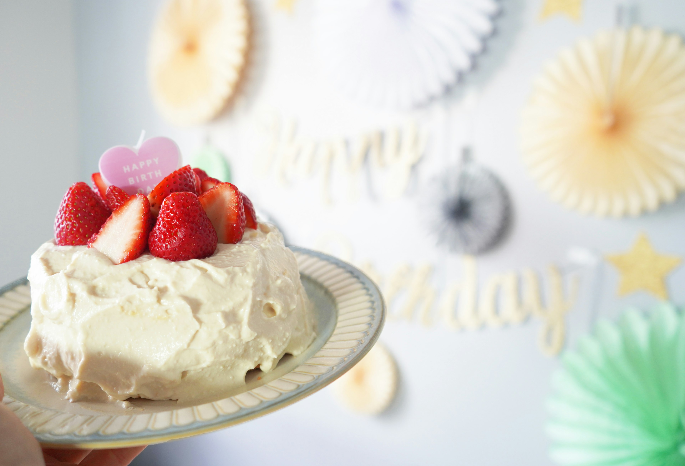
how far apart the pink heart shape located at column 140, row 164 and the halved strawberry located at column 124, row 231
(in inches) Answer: 2.2
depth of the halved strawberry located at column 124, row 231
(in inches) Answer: 11.3
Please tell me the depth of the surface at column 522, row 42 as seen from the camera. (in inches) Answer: 17.7
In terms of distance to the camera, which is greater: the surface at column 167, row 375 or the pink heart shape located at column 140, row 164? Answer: pink heart shape located at column 140, row 164
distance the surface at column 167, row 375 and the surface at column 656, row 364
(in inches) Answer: 13.5
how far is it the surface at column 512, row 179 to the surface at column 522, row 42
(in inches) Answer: 4.0
